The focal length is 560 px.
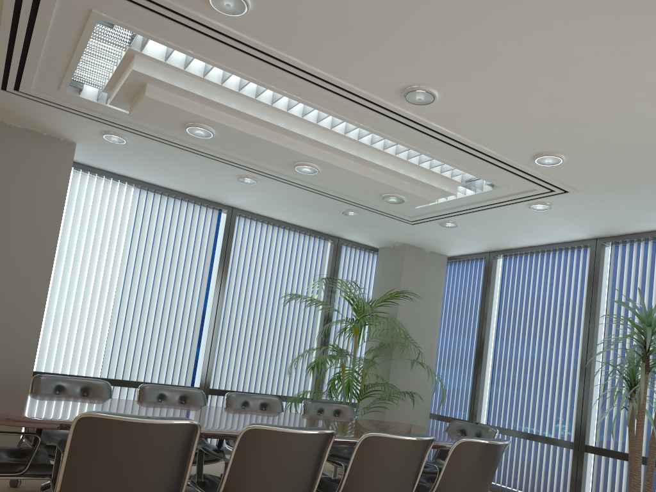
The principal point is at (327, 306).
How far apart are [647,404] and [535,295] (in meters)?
1.85

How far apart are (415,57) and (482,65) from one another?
384 mm

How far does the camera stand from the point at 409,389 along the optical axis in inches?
303

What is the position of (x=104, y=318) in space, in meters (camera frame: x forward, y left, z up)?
(6.31, 2.49, -0.13)

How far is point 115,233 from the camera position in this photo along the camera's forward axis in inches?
252

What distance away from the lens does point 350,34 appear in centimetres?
310

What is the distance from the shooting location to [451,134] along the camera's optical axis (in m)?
4.13

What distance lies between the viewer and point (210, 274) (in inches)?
277

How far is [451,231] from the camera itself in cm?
682

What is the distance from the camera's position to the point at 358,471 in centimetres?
369

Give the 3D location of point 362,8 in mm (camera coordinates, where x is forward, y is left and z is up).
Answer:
(2865, -174, 1508)

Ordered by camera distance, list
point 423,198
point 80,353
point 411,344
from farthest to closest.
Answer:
point 411,344 → point 80,353 → point 423,198

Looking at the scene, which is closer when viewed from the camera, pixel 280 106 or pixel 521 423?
pixel 280 106

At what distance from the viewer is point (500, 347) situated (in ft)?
24.1

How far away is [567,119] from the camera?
3.71 meters

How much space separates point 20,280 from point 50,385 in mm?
1206

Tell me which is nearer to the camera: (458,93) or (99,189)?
(458,93)

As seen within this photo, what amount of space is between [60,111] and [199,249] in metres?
2.53

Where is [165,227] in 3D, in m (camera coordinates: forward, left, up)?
(6.70, 1.93, 0.94)

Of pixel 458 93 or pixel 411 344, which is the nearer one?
pixel 458 93

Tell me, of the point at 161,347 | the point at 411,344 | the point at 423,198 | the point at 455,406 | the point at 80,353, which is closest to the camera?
the point at 423,198

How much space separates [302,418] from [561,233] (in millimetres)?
3596

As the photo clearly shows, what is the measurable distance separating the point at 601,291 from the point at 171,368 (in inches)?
196
